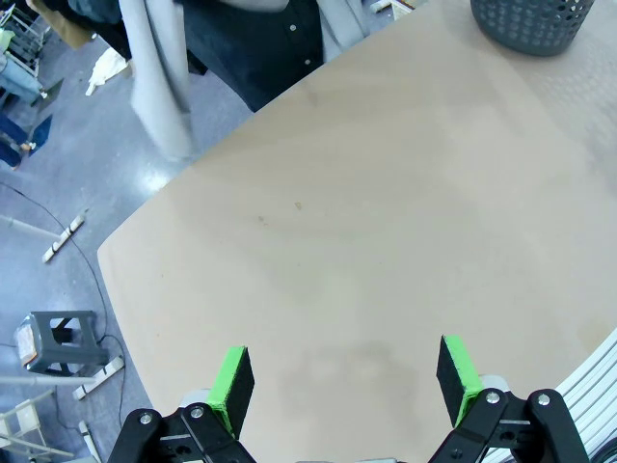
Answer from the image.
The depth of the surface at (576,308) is 33.7 centimetres.
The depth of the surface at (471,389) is 9.5 centimetres.
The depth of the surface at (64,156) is 207.4 centimetres.
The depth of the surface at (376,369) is 39.9 centimetres.
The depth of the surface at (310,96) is 52.1 centimetres.
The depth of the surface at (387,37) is 51.0 centimetres.
